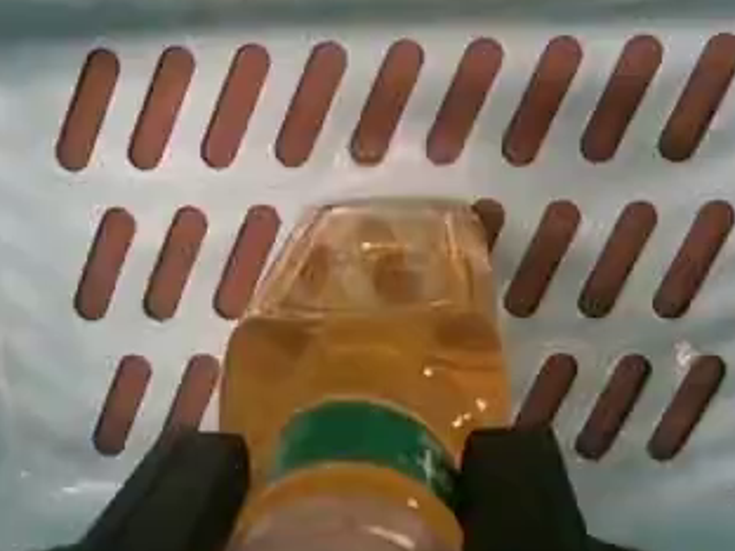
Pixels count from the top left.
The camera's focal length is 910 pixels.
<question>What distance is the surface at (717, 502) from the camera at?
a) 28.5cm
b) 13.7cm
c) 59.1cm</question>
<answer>a</answer>
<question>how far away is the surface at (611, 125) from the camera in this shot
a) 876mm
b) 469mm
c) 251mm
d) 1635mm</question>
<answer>c</answer>
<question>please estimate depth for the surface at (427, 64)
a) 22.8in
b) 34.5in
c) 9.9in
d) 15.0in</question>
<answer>c</answer>
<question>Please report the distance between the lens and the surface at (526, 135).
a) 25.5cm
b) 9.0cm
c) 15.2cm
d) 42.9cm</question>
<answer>a</answer>
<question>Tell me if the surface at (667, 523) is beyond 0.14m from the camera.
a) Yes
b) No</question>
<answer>a</answer>
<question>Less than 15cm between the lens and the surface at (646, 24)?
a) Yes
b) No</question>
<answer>b</answer>
